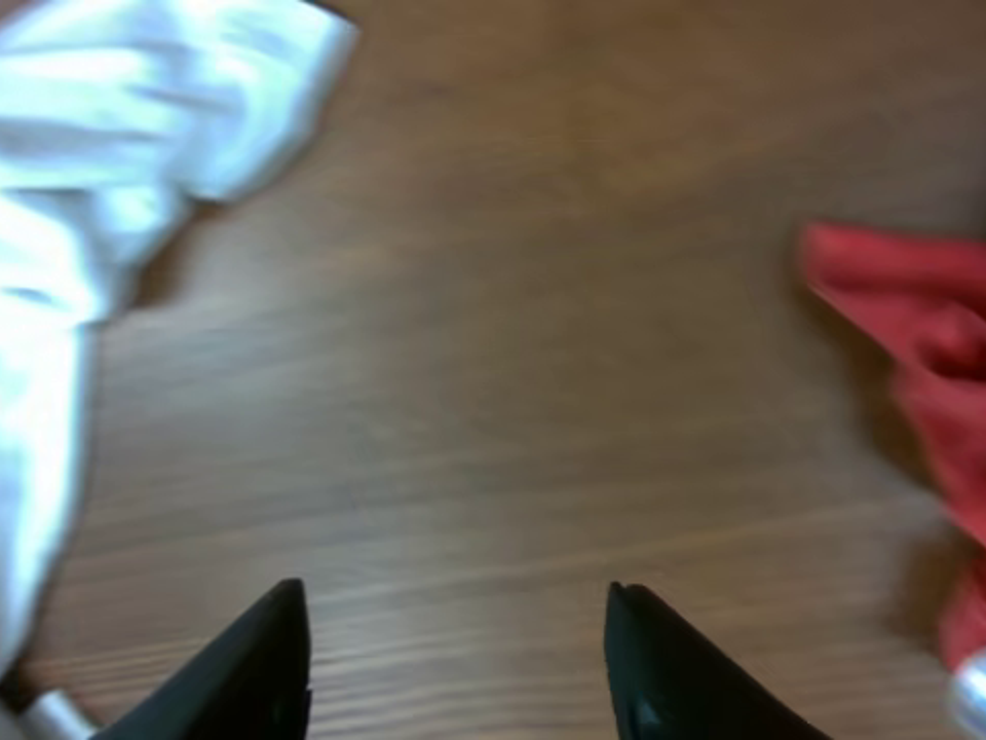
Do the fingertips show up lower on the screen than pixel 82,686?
no
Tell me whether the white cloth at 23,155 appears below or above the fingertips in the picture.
above
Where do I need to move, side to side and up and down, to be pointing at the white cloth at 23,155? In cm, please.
left by 16.7 cm, then up by 4.1 cm
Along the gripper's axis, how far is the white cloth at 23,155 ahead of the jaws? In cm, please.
around 18.2 cm
